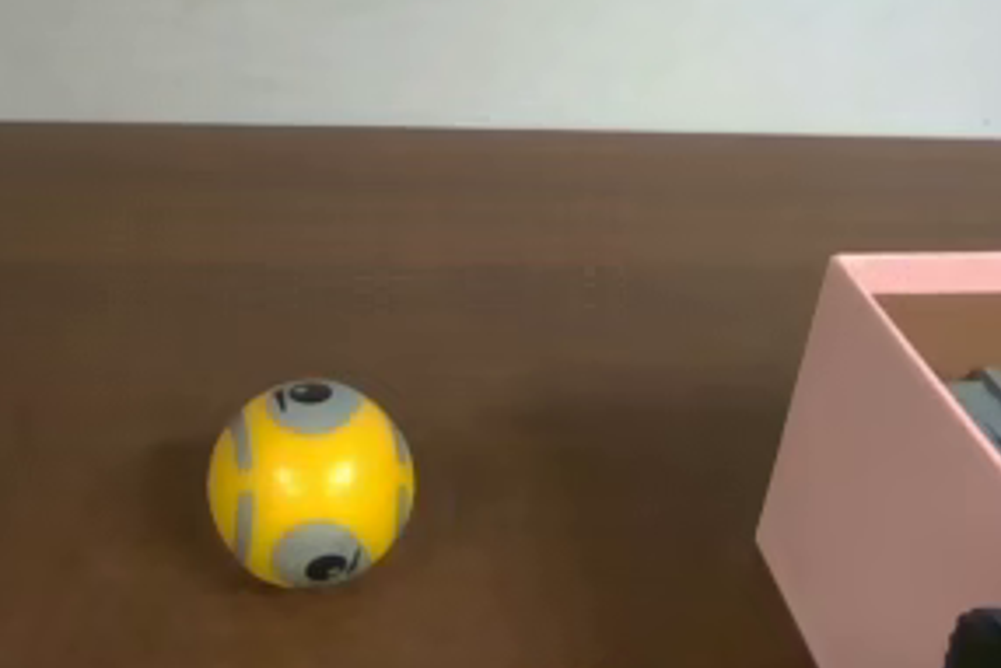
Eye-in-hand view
Looking at the picture, what's the actual width of the lettered ball located at column 309, row 480, in cm? Return JSON. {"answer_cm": 5.6}
Checking: how far is the lettered ball located at column 309, row 480 from my camera right now, in cm? Return JSON. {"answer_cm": 30.5}
